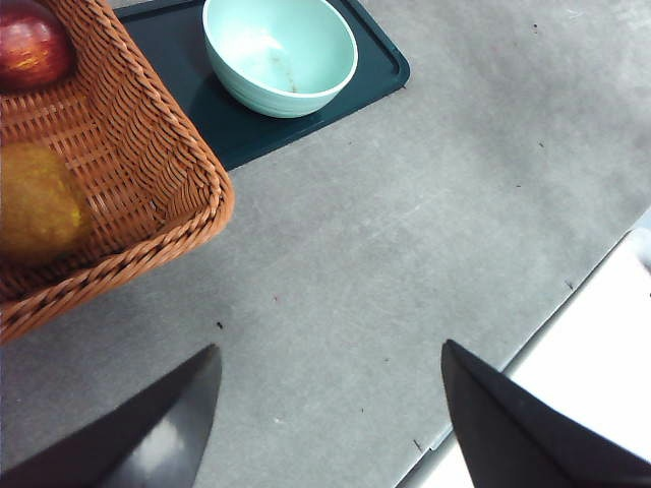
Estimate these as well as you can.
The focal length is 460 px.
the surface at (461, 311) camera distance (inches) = 15
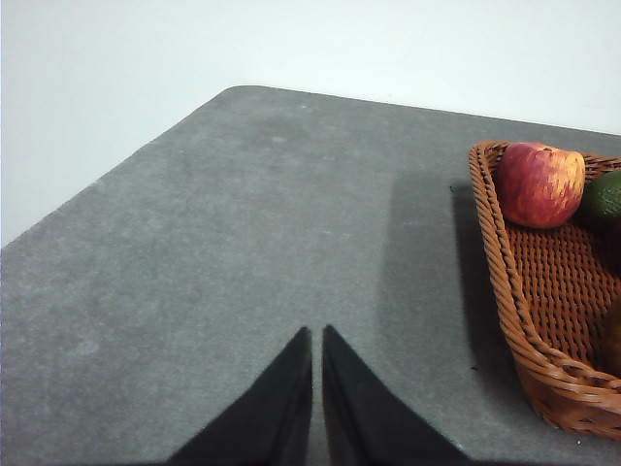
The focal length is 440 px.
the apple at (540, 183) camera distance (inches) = 14
